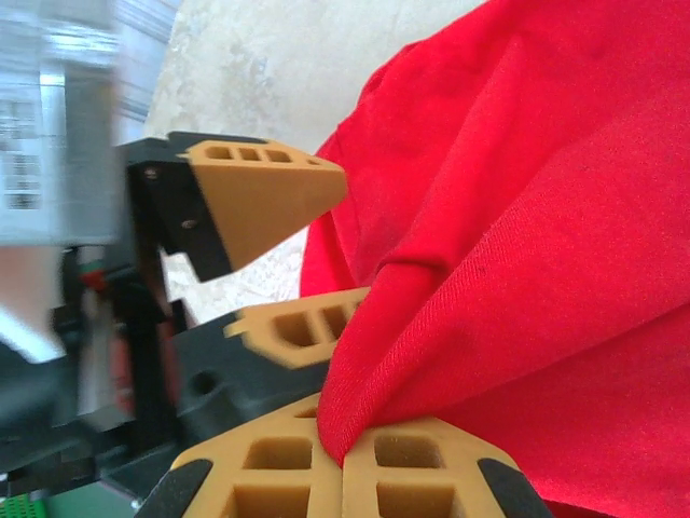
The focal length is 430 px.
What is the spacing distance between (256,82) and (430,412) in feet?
1.334

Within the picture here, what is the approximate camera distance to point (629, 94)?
19.3cm

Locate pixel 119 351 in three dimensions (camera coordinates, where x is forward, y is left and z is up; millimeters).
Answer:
(108, 57, -24)

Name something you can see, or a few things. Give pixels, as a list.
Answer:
- shirt [561, 216]

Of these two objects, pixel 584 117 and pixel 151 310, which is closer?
pixel 151 310

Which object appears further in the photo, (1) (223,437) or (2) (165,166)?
(2) (165,166)

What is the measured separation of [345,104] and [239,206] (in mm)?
203

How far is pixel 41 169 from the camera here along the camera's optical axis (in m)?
0.075

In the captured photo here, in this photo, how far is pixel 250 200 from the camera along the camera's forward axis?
0.169 meters

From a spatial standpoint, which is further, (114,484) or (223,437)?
(114,484)

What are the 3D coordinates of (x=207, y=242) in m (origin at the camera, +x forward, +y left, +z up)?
(0.174, 0.055, 0.006)

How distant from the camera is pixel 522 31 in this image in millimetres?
226

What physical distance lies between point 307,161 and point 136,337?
9.5cm

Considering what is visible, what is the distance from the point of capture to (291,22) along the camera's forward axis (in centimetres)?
39.1

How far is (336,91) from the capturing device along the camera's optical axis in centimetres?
34.7

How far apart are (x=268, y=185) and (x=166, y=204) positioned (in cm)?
3.9

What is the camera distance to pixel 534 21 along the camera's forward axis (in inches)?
8.76

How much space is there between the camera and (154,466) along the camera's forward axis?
4.06 inches
